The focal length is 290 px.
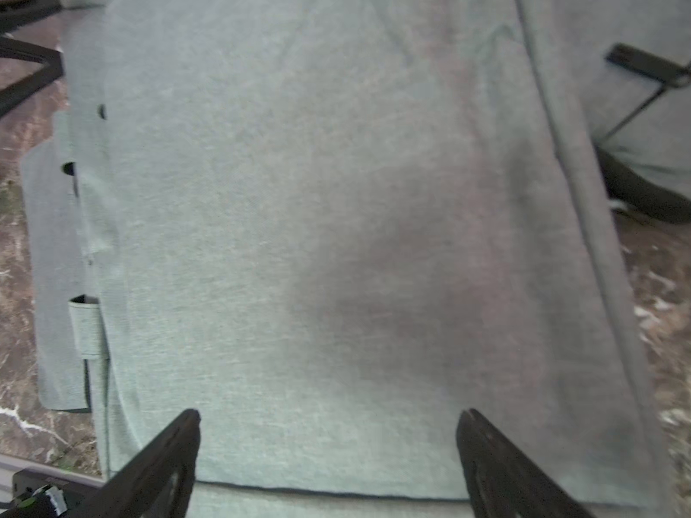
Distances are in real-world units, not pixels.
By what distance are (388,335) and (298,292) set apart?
0.047 metres

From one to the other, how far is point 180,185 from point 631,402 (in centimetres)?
22.9

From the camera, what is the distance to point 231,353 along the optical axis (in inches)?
5.93

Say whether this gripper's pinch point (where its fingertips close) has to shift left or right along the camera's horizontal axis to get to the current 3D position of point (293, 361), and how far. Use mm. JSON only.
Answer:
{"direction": "left", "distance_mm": 21}

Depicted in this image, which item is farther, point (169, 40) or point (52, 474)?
point (52, 474)

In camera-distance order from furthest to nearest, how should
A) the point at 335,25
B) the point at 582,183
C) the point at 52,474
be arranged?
1. the point at 52,474
2. the point at 335,25
3. the point at 582,183

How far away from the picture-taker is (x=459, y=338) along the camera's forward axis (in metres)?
0.130

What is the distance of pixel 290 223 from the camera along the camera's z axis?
0.475 feet

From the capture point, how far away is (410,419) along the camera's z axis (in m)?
0.134

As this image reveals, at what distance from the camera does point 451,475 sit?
0.130 meters

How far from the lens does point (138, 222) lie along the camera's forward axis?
17.0 centimetres

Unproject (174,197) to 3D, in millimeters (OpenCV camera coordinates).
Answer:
(-101, -34, 165)

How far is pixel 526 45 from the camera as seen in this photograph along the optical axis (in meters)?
0.127

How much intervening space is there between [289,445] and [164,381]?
84mm

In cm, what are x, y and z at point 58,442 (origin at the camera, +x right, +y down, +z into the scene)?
(-38.5, 22.9, 36.1)

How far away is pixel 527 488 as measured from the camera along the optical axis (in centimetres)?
6.6

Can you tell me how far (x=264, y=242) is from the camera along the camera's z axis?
0.148 metres

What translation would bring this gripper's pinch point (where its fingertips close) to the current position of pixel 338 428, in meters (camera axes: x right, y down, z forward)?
(0.002, 0.024, 0.042)

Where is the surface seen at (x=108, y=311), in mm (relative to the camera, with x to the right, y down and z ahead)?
(-159, 33, 184)

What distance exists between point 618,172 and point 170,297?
0.256m

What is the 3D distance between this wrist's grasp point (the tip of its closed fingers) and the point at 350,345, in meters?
0.046

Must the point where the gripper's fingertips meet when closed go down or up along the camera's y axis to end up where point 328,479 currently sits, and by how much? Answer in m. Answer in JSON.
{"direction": "down", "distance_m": 0.047}

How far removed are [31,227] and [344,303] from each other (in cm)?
46.6

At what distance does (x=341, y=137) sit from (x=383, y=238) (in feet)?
0.165

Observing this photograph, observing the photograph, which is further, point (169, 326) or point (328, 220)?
point (169, 326)

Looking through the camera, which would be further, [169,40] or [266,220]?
[169,40]

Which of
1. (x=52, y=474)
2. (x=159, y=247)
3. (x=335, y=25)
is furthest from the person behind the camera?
(x=52, y=474)
